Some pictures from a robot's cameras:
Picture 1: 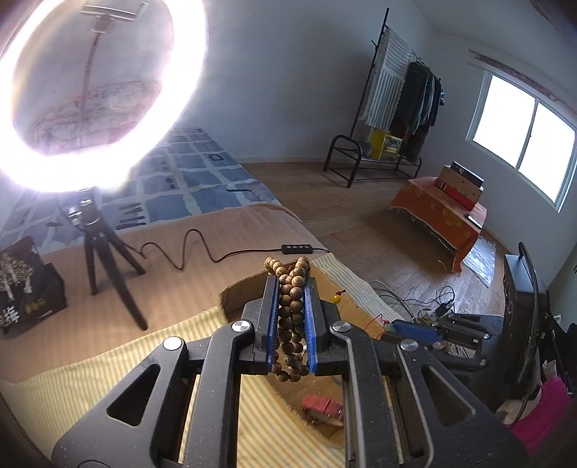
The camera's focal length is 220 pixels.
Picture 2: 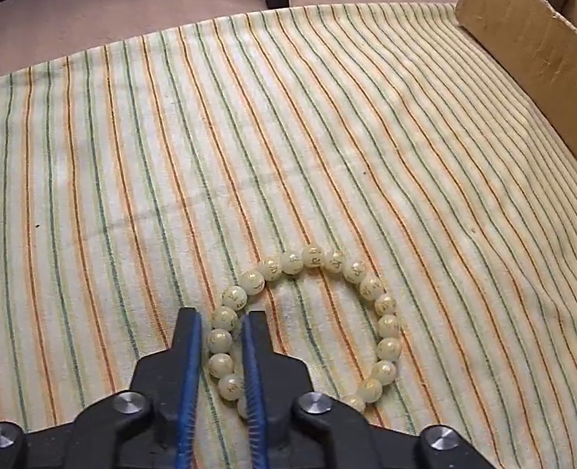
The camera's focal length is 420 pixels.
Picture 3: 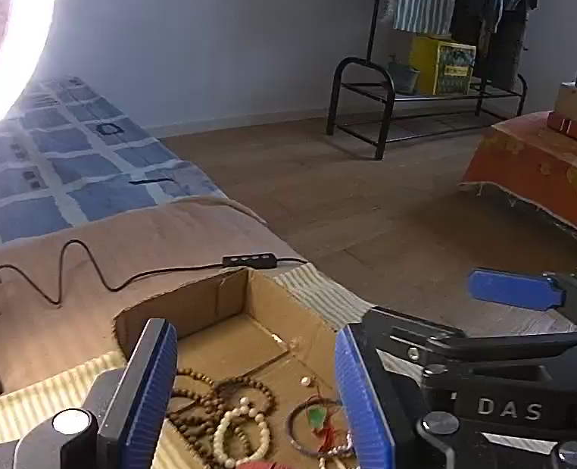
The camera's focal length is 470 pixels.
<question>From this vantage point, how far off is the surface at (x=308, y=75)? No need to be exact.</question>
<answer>7 feet</answer>
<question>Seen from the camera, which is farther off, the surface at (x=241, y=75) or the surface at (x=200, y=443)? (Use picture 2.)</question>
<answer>the surface at (x=241, y=75)</answer>
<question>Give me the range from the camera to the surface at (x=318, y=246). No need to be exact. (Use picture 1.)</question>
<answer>2 feet</answer>
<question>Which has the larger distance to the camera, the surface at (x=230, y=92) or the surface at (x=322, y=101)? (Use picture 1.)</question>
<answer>the surface at (x=322, y=101)</answer>
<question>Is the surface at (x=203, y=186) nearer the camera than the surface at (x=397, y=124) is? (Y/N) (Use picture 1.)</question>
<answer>Y</answer>
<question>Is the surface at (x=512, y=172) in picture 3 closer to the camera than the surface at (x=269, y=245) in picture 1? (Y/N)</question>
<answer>N</answer>
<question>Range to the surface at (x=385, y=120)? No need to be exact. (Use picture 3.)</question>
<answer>6 feet</answer>
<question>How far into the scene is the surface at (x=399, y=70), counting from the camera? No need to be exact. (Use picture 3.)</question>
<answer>7 feet</answer>
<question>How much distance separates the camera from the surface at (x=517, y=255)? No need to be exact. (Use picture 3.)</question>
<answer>5 feet</answer>
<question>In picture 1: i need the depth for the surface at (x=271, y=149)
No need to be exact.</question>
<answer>6 feet</answer>
